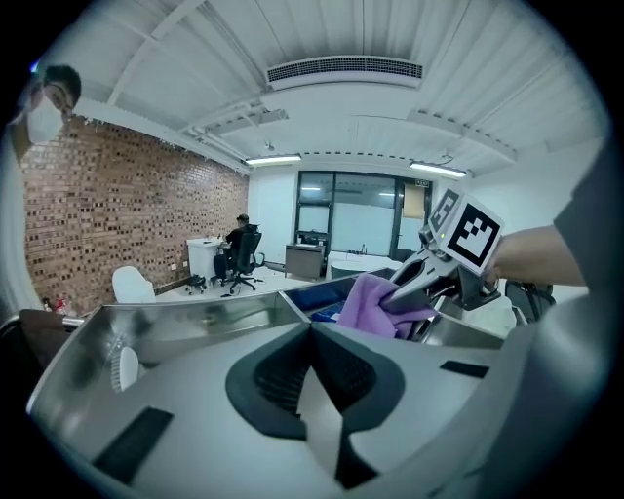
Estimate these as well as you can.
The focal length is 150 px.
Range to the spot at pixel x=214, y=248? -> 2.83 m.
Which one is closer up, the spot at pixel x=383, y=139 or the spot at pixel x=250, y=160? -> The spot at pixel x=383, y=139.
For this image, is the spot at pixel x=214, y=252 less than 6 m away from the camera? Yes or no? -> Yes.
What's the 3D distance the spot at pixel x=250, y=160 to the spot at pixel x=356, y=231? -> 3.46 m.
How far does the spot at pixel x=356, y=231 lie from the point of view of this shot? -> 4.19 m.
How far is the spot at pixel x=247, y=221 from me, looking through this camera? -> 2.73 m.
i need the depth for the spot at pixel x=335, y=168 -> 3.85 m.
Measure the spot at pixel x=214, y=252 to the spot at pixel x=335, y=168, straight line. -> 3.78 m.
